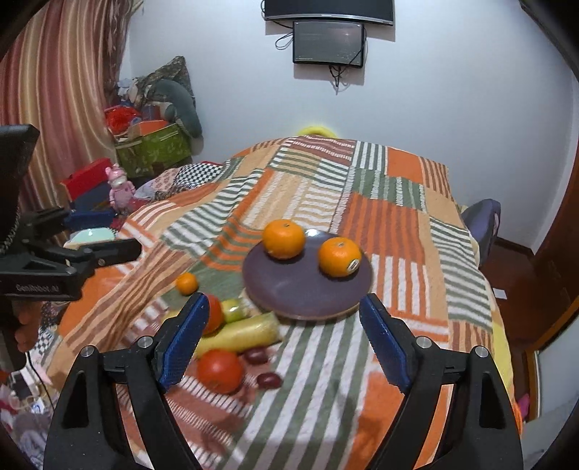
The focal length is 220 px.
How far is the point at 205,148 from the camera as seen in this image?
1.574 meters

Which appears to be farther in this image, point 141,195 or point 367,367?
point 141,195

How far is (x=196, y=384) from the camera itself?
19.6 centimetres

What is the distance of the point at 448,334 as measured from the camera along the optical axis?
0.227m

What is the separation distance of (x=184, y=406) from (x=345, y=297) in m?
0.240

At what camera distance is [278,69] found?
107.3 cm

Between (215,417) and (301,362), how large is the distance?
0.375 ft

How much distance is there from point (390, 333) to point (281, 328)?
0.665ft

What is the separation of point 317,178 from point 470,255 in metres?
0.417

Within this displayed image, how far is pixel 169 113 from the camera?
4.043ft

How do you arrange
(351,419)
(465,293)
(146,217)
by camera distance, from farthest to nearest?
(146,217)
(465,293)
(351,419)

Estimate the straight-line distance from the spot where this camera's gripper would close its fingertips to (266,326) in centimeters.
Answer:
12.4

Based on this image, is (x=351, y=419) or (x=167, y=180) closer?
(x=351, y=419)

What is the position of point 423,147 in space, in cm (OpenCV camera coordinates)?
(86.1, -56.5, 108.5)

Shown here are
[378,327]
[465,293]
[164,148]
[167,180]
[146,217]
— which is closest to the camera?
[378,327]

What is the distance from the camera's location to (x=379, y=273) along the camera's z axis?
32.2cm

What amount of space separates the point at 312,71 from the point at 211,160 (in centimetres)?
100.7

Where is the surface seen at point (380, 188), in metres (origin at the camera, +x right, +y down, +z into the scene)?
(0.242, -0.126, 0.507)

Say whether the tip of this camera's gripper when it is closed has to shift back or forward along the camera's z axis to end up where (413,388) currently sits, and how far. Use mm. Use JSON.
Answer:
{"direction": "back", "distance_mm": 80}

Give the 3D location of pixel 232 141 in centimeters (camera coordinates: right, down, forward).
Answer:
(-36.1, -70.6, 147.9)

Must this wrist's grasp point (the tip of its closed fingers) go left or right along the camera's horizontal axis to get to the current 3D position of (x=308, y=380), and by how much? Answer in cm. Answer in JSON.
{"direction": "right", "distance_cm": 2.7}

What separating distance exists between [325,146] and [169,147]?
4.059 ft

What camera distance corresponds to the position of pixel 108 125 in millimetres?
1120

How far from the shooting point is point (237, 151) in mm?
1518

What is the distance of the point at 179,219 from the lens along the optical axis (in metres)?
0.429

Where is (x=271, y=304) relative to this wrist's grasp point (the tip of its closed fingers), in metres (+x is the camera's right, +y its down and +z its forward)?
(-0.015, 0.046, 0.147)

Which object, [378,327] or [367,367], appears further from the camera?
[367,367]
